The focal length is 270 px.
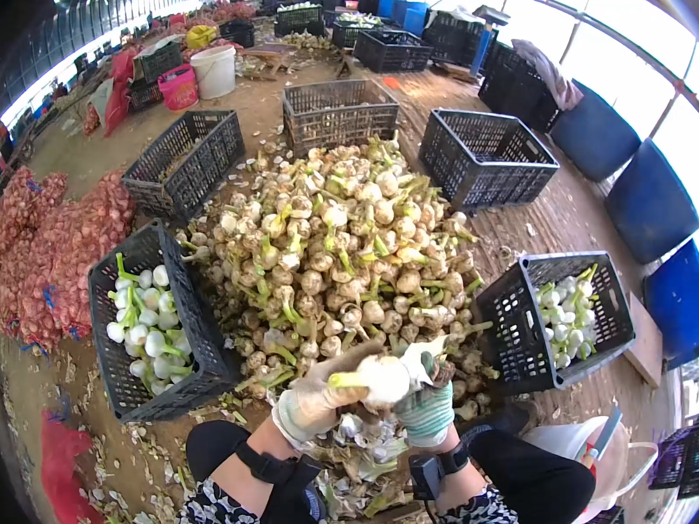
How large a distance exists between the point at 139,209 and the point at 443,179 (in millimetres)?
1182

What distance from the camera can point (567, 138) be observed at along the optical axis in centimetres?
120.1

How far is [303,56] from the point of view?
1.868 meters

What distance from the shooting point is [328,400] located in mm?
250

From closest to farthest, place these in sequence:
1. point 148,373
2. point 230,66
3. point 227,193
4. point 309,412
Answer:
point 309,412, point 148,373, point 227,193, point 230,66

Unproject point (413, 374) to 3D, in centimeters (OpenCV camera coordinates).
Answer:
(6.7, 11.8, 26.2)

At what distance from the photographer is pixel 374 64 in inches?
53.73

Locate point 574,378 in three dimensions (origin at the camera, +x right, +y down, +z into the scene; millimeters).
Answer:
(454, 231, 360)

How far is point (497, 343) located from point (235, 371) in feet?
2.246

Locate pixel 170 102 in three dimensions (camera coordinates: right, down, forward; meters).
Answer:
(-1.100, -0.985, 1.156)

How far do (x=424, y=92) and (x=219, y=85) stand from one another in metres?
1.286

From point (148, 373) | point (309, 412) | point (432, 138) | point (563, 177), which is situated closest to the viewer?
point (309, 412)

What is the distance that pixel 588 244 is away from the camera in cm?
86.3

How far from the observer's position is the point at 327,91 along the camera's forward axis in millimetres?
1064

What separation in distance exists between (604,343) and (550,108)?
1.665 meters

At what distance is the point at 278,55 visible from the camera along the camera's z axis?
1.488 m

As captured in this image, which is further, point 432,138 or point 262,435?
point 432,138

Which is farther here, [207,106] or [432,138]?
[207,106]

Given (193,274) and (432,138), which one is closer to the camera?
(193,274)

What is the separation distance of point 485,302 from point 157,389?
2.944ft

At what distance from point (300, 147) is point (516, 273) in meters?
0.885

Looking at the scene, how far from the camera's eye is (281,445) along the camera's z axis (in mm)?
246

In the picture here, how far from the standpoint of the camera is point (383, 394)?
25.1 centimetres
